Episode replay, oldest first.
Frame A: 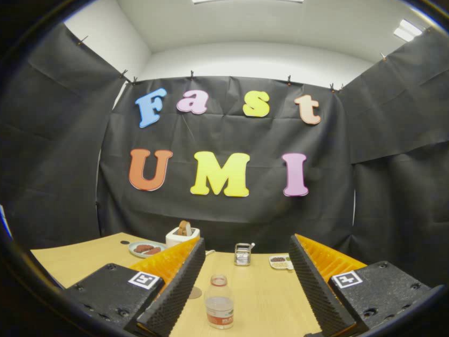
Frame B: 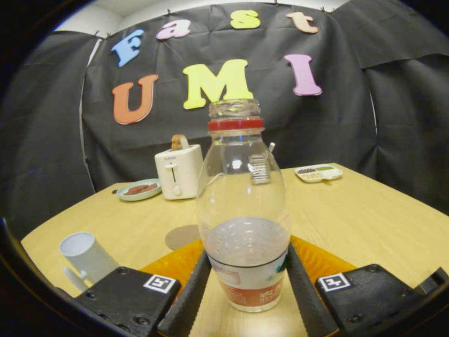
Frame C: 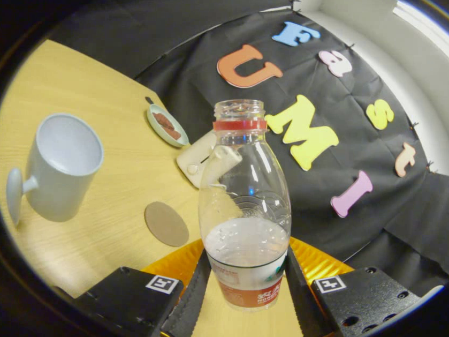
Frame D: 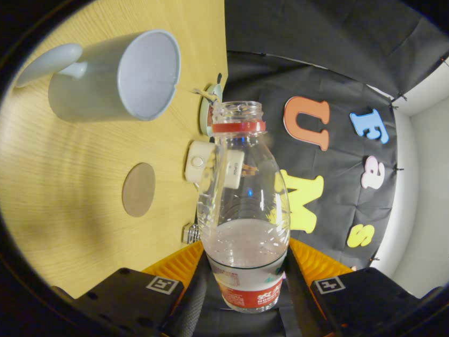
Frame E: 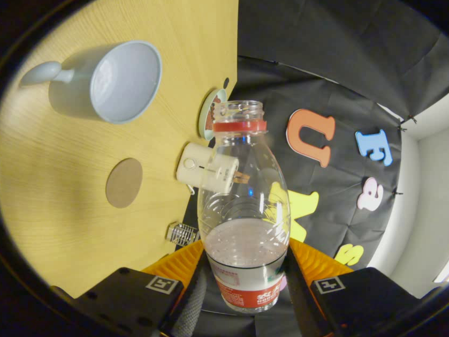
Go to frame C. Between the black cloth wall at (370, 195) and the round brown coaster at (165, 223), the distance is 1034 mm.
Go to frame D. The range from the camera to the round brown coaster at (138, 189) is 292 mm.
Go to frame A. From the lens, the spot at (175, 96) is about 1283 mm away.
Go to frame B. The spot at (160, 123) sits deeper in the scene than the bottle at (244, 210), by 757 mm.
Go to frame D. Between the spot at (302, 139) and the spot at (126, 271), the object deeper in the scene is the spot at (302, 139).
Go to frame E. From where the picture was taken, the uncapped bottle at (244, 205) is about 93 mm away.
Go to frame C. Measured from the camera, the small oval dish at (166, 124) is 605 mm away.
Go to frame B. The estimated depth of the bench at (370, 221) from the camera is 249 mm.
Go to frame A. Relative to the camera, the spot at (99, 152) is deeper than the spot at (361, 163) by 304 mm.
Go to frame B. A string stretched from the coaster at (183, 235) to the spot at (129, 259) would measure 132 mm.
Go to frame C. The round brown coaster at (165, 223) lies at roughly 302 mm from the camera.
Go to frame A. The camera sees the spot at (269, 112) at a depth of 1148 mm.
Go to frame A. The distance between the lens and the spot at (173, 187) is 1072 mm.
